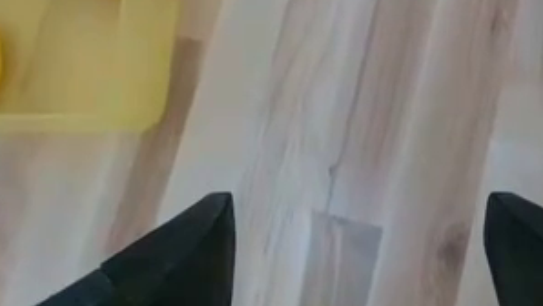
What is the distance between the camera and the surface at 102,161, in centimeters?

The camera is 37.8 cm from the surface at 102,161.

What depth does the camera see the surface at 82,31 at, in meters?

Estimated at 0.401 m.

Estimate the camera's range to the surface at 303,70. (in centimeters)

The surface at 303,70 sits about 34.5 cm away.

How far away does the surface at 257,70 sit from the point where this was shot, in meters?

Its depth is about 0.355 m.

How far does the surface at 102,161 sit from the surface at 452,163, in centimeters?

roughly 21.3 cm

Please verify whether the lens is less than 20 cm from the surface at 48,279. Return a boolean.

false

